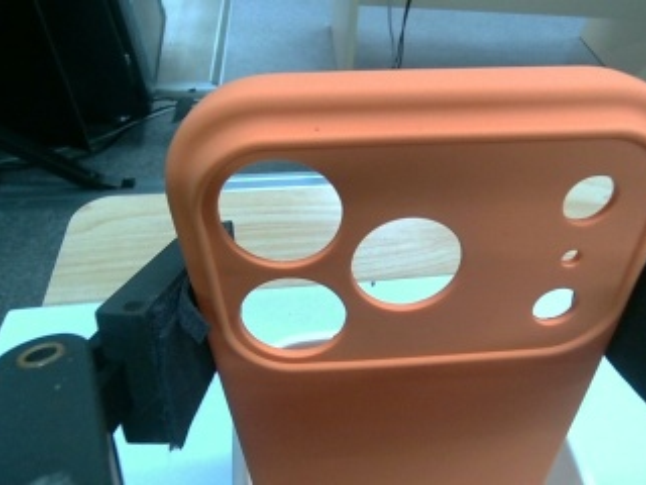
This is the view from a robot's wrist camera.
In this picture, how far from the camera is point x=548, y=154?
Estimated at 5.5 cm.

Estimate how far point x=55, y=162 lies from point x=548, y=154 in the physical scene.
It comes to 132.4 cm.

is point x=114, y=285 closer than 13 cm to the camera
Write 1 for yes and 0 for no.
0

